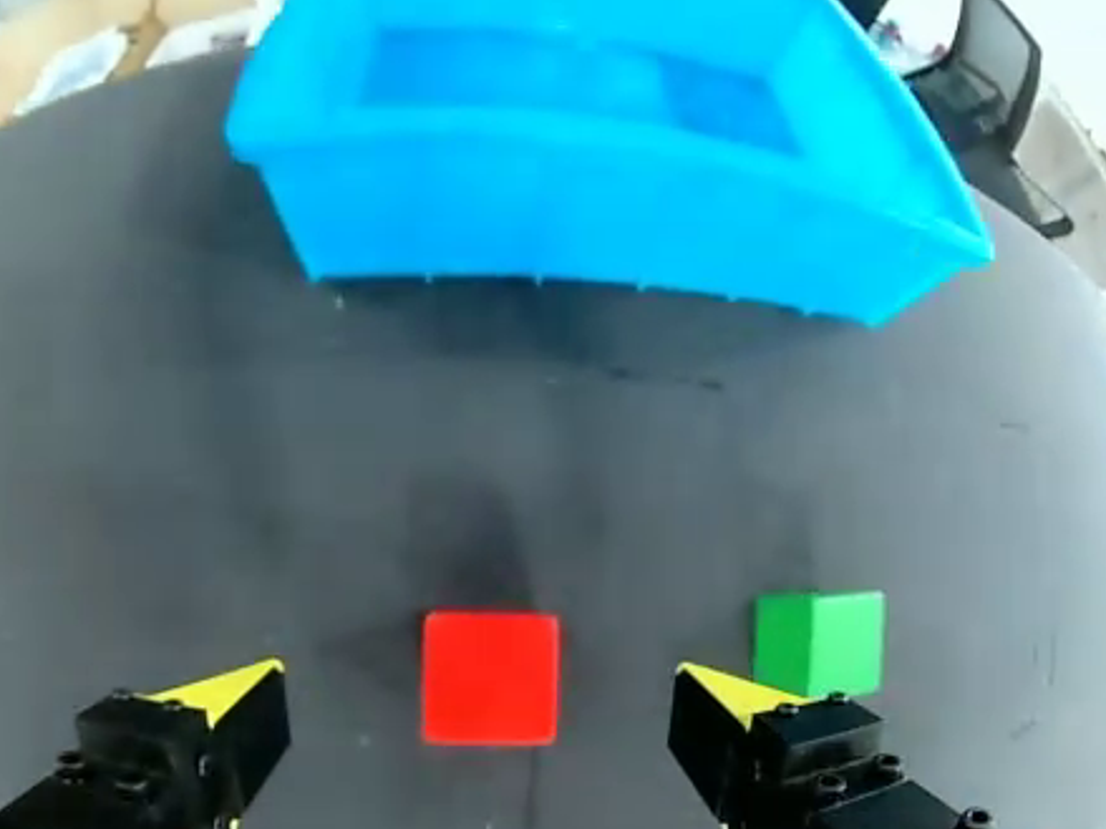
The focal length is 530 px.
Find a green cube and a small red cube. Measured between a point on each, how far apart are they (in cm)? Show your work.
Green cube: pixel (817, 641), depth ≈ 11.7 cm
Small red cube: pixel (487, 658), depth ≈ 11.1 cm
Offset across the image ≈ 8.9 cm
Depth offset = 11.7 - 11.1 = 0.6 cm
Straight-line distance = sqrt(offset across the image^2 + depth offset^2) = sqrt(8.9^2 + 0.6^2) = 8.9 cm
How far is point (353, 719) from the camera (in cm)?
13.2
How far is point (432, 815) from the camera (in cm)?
12.8
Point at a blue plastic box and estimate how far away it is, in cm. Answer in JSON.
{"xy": [487, 91], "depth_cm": 17.8}
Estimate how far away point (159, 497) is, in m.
0.140
